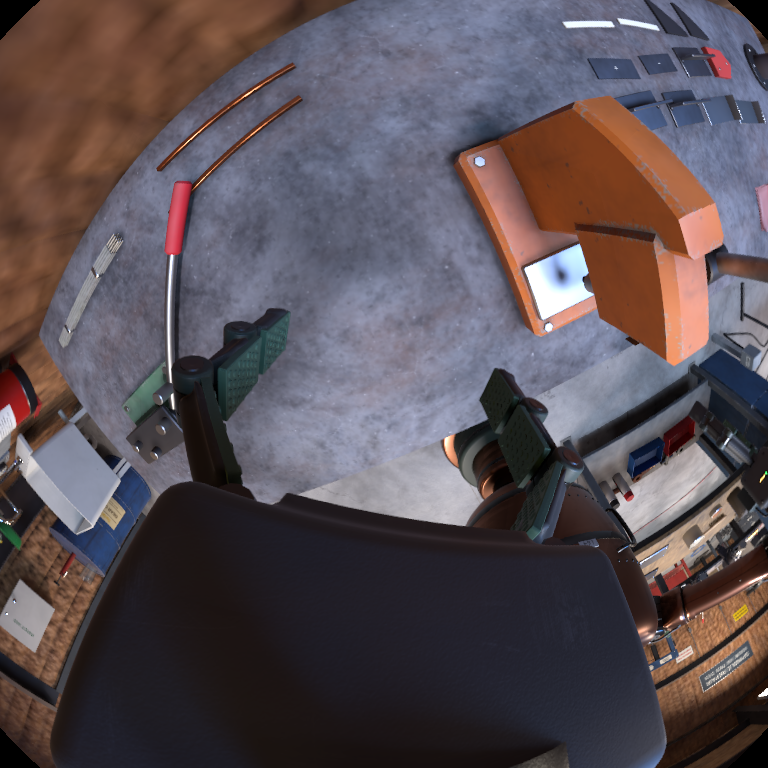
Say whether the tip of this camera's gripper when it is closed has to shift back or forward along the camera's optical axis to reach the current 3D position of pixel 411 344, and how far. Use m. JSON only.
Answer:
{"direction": "forward", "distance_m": 0.289}

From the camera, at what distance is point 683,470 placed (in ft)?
6.136

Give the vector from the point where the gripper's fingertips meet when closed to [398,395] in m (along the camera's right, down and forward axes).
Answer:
(0.020, 0.030, 0.331)

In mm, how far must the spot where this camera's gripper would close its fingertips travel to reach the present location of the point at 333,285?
288

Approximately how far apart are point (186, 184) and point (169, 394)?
33.9 cm

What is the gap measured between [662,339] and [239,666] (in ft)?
0.955

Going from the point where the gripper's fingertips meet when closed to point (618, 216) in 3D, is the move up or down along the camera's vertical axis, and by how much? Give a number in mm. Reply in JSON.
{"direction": "up", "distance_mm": 117}

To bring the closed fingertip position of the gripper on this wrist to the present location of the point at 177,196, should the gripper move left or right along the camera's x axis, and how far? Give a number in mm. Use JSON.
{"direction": "left", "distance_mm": 288}

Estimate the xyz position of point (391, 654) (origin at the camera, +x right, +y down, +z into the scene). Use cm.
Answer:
(0.1, 3.3, 2.8)

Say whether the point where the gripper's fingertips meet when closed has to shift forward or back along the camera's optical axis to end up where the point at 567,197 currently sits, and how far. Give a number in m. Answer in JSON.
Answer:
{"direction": "forward", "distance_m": 0.050}

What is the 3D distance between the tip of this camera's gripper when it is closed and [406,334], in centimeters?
28.9

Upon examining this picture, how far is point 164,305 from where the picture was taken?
1.277ft

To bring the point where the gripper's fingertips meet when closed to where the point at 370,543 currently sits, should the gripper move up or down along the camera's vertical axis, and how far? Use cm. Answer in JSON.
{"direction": "down", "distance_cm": 3.6}

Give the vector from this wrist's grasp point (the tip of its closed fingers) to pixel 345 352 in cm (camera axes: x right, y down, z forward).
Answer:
(-6.2, -3.6, 29.7)

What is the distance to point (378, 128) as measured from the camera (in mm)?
309

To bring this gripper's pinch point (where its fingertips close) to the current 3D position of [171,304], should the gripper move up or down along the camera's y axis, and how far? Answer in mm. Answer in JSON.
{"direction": "up", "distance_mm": 111}

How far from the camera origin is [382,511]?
6.441 ft

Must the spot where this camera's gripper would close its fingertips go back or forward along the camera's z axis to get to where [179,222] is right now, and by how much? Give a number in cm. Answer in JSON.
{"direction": "forward", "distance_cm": 15.9}

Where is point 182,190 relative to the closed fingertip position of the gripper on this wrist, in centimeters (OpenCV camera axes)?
(-28.0, -25.4, 13.5)
